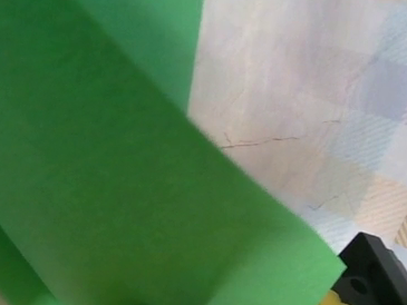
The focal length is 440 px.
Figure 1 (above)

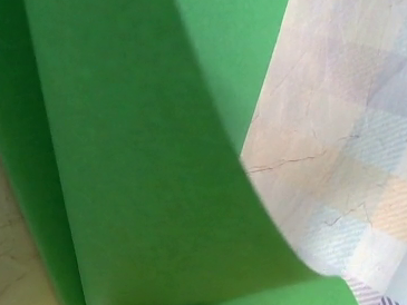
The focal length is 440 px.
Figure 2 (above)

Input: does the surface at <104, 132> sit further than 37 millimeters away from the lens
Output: Yep.
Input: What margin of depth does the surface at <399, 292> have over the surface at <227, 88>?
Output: 553 millimeters.
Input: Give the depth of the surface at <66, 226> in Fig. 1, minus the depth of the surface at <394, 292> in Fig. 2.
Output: -584 millimeters.
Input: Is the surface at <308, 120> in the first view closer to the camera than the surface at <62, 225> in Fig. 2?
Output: Nope.
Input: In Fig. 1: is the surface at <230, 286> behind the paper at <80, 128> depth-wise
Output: Yep.
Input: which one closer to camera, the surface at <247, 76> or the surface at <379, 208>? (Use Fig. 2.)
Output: The surface at <247, 76>.
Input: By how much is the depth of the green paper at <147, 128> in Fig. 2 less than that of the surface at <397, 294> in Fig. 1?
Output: 68 millimeters.
